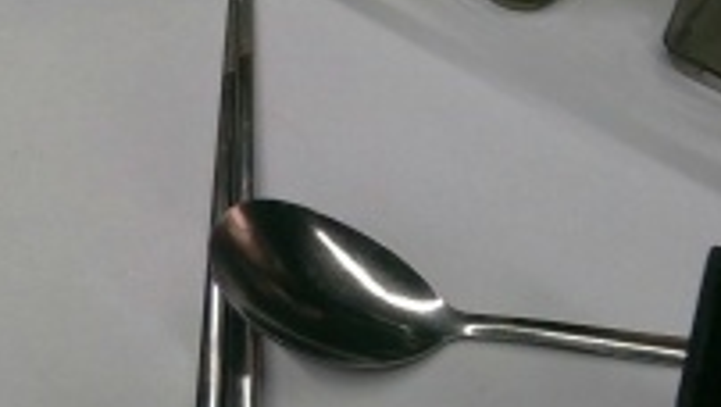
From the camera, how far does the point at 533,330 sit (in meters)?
0.16

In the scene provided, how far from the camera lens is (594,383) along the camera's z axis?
0.15m

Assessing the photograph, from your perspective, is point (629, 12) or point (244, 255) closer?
point (244, 255)

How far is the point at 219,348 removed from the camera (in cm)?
15.7

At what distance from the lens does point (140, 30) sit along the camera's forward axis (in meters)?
0.23

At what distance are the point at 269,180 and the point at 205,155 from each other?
19 mm

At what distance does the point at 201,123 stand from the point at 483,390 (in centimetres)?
10.0

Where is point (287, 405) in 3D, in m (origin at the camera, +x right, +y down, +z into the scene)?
(-0.015, 0.039, 0.151)

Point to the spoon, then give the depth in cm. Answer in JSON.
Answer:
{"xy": [330, 290], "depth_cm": 15.3}

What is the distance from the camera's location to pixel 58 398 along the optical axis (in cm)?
15.0

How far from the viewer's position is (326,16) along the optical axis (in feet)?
0.77

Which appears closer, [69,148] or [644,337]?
[644,337]

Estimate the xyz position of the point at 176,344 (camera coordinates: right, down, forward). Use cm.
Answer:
(-3.9, 3.0, 15.9)

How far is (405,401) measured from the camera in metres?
0.15

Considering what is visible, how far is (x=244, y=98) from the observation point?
206 mm

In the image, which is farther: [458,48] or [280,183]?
[458,48]

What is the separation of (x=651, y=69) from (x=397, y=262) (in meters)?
0.10

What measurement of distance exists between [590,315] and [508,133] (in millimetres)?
54
